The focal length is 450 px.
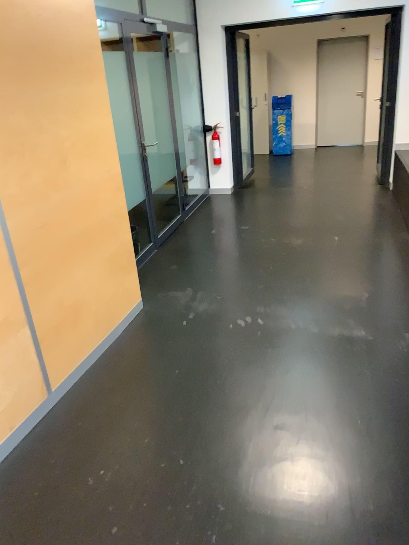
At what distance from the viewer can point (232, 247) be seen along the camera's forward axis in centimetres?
436

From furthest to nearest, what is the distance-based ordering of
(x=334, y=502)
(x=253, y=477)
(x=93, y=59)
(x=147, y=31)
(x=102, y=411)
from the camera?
(x=147, y=31) → (x=93, y=59) → (x=102, y=411) → (x=253, y=477) → (x=334, y=502)

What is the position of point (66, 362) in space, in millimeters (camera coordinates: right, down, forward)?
(-737, 511, 2430)

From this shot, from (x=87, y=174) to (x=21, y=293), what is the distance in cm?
87

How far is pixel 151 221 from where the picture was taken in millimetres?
4590

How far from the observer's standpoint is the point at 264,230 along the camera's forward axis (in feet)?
15.5

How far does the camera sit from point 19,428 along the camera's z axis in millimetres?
2025

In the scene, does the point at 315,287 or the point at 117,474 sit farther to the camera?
the point at 315,287

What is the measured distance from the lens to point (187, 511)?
164 centimetres

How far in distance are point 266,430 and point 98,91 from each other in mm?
2064

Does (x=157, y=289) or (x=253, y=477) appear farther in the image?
(x=157, y=289)

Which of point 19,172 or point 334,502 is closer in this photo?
point 334,502

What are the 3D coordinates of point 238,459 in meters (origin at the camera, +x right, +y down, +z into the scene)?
(0.14, 0.80, 1.87)

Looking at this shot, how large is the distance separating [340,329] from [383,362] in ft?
1.33

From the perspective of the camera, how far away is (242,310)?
3189 millimetres

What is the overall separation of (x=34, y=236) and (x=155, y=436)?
42.6 inches

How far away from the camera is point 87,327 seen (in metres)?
2.65

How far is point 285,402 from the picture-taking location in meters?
2.21

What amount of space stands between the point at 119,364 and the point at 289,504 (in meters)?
1.32

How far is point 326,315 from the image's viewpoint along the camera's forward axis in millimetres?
3035

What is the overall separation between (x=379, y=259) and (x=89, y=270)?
2413 mm

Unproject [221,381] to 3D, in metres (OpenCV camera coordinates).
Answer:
(0.10, 0.61, 2.42)

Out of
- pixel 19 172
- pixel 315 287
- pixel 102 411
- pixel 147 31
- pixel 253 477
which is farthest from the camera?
pixel 147 31
